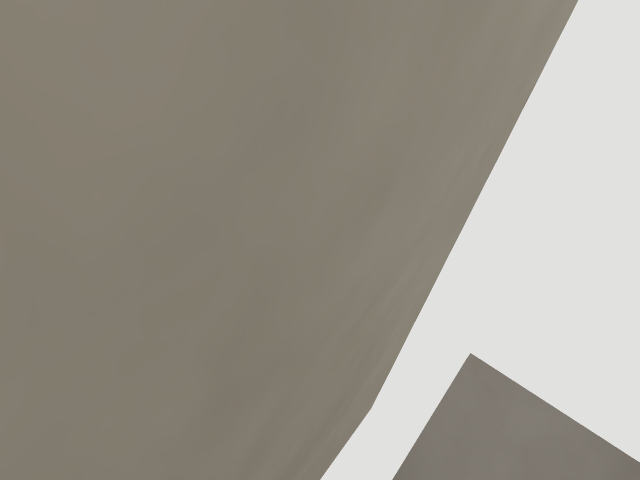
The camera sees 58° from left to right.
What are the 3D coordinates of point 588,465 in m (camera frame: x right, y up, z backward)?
(0.914, -0.768, -1.952)

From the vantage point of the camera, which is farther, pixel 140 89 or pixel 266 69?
pixel 266 69

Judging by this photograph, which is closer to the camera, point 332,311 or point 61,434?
point 61,434

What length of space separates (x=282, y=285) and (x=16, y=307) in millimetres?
254

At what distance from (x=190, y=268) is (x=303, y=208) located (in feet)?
0.38

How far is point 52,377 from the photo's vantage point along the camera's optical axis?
250mm

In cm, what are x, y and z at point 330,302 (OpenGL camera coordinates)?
(1.1, -6.7, -61.4)

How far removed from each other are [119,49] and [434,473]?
1.89 metres

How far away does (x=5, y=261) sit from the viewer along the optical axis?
0.19m

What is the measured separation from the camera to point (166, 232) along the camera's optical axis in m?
0.27

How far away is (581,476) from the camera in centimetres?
191.9

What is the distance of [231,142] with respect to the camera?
0.27m

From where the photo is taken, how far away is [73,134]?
0.610ft

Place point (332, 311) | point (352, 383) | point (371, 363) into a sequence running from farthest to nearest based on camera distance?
point (371, 363) → point (352, 383) → point (332, 311)

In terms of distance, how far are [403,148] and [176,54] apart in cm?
34.9

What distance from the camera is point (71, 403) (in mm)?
275

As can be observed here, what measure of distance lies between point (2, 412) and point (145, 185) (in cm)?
10.9

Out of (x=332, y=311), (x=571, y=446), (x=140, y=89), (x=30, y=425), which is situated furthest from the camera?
(x=571, y=446)

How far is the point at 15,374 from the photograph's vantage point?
0.746 feet

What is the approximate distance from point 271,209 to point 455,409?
72.38 inches

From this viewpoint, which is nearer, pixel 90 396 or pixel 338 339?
pixel 90 396

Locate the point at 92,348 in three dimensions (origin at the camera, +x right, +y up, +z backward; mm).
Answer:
(-105, -50, -265)

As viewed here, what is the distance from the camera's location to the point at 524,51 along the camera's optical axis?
0.78 metres
